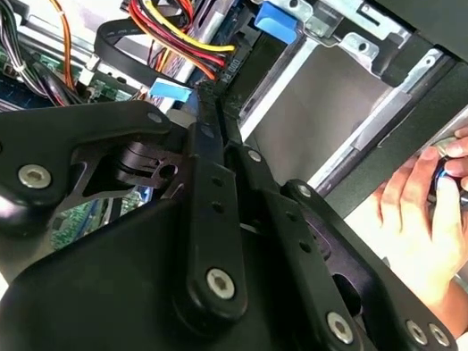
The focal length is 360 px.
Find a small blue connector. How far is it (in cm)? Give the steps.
Location: (171, 89)
Edges: (152, 86), (190, 94)
Apparent size = √((190 − 152)² + (94 − 86)²) = 39 px
Real size ≈ 1.7 cm
Depth = focal length × real size / apparent size = 360 × 1.7 / 39 = 15.7 cm
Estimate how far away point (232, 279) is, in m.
0.065
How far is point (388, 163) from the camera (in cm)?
15.8
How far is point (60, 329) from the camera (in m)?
0.051
